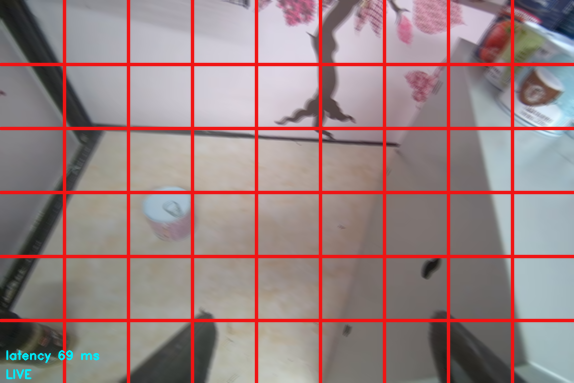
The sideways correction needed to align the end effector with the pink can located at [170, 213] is 0.257 meters left.
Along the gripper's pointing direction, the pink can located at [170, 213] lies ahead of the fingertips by 0.285 meters.
